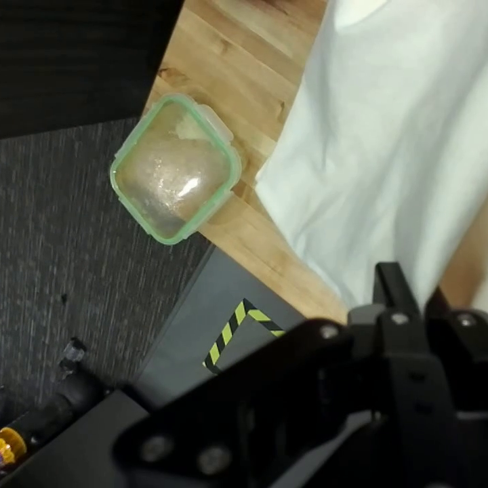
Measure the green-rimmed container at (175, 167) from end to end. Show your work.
Physical span ≈ 16.0 cm
Edge pixels: (135, 127), (217, 209)
Apparent span = sqrt((217 - 135)^2 + (209 - 127)^2) = 116 px
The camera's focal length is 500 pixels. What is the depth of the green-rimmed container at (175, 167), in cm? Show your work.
Depth = focal length * physical span / apparent span = 500 * 16.0 / 116 = 69.0 cm
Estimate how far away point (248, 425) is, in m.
0.09
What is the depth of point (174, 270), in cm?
221.3
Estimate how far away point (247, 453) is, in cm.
8.6
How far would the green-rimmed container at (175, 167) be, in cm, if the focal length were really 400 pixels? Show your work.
Depth = focal length * physical span / apparent span = 400 * 16.0 / 116 = 55.2 cm
